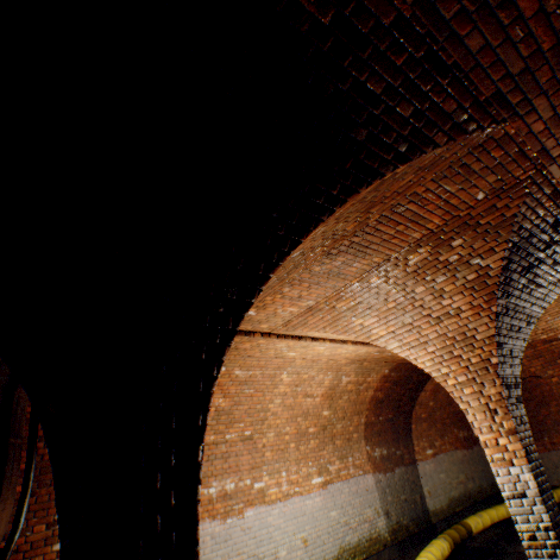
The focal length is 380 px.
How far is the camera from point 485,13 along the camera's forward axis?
2007 millimetres

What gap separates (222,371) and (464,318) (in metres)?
4.16

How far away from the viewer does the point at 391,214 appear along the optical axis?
3721 mm

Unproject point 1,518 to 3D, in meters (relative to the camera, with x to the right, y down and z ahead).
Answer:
(-3.07, 2.66, 4.31)

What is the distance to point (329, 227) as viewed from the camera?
3.43 m

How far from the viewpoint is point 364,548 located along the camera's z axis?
8429mm

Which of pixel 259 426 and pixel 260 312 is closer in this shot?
pixel 260 312

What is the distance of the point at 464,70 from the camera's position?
7.51ft

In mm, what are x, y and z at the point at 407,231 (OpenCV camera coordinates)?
(1379, -515, 4046)

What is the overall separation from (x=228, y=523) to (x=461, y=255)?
6.23 m

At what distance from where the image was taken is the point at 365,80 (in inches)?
89.0

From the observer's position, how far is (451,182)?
11.2ft

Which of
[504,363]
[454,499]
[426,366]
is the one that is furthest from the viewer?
[454,499]

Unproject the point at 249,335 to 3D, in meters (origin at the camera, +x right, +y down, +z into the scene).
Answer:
(-0.46, 0.86, 5.78)

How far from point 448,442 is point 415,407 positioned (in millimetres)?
2327

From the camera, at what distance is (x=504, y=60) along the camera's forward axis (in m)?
2.27

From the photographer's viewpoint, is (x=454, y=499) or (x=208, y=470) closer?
(x=208, y=470)

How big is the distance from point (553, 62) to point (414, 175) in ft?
3.68

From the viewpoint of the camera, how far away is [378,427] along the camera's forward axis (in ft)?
34.0

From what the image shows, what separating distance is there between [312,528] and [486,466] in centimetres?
897

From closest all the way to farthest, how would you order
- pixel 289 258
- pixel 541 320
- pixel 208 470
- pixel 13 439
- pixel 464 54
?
1. pixel 464 54
2. pixel 289 258
3. pixel 13 439
4. pixel 208 470
5. pixel 541 320

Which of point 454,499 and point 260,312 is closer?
point 260,312

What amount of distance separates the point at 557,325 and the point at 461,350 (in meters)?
4.44
